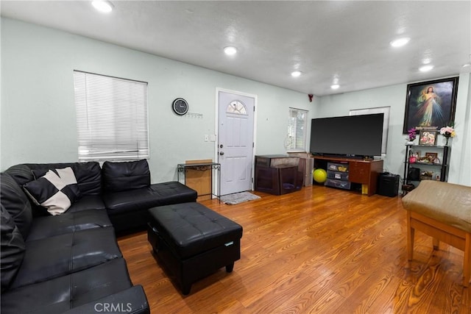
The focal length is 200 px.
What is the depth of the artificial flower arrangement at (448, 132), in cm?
374.8
